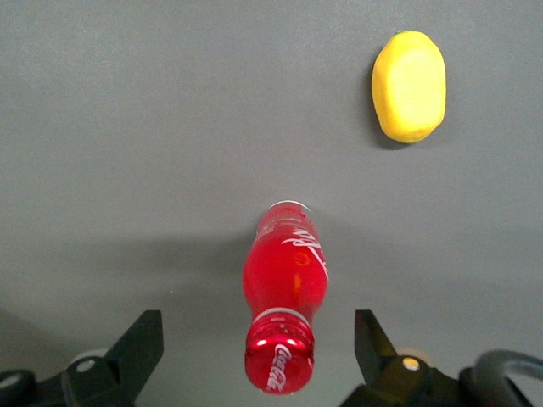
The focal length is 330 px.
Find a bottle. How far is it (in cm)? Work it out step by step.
Pixel: (285, 271)
Edge pixels: (246, 298), (323, 298)
Size in the image = 323 − 246 = 77 px
Physical size ≈ 3.9 cm
Distance = focal length × physical size ÷ size in the image = 330 × 3.9 ÷ 77 = 16.7 cm
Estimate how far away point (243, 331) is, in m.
0.328
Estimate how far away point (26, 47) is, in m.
0.276
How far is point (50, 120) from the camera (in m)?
0.288
